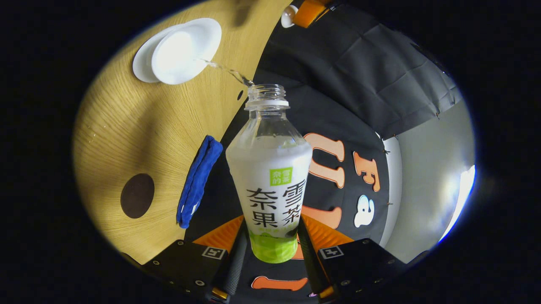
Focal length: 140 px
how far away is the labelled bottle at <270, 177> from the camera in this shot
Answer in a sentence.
I'd say 0.076 metres.
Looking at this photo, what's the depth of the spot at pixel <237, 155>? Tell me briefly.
0.076 metres or so.
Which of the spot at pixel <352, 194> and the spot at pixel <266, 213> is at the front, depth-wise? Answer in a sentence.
It's the spot at pixel <266, 213>.
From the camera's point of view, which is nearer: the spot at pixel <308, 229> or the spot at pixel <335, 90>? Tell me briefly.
The spot at pixel <308, 229>, it seems.
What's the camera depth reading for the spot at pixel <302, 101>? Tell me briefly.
Somewhere near 0.630 metres.
